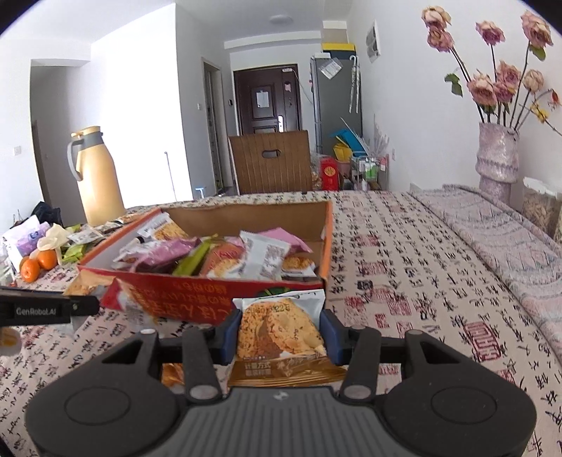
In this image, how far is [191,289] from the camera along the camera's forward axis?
237 millimetres

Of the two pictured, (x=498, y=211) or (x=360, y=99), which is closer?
(x=498, y=211)

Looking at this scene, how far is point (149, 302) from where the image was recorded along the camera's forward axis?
26.6 centimetres

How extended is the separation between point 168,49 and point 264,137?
2.177 metres

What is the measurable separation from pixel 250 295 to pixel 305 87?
4.756 meters

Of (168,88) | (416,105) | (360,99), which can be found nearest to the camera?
(416,105)

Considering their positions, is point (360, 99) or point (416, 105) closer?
point (416, 105)

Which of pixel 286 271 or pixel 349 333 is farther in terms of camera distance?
pixel 286 271

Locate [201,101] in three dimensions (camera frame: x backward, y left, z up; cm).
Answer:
(-286.7, 104.2, 198.6)

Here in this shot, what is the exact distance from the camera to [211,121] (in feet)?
11.008

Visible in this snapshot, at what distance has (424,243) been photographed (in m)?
0.399

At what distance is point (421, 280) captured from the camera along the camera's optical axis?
0.309m

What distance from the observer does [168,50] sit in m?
1.998

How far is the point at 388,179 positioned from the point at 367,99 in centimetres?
104.1

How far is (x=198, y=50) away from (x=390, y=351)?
383.8 centimetres

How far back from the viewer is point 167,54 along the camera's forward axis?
6.632 feet

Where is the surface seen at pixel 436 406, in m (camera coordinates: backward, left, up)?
(-0.045, -0.036, -0.035)

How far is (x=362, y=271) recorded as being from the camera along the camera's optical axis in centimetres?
34.6

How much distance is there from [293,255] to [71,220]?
167.44 inches

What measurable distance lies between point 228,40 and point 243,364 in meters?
4.997

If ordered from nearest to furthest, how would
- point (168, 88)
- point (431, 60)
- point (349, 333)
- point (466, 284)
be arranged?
point (349, 333)
point (466, 284)
point (431, 60)
point (168, 88)

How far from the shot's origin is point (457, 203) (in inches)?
21.74

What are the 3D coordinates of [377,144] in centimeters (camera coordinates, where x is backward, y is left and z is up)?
(-212.3, -87.5, 99.9)
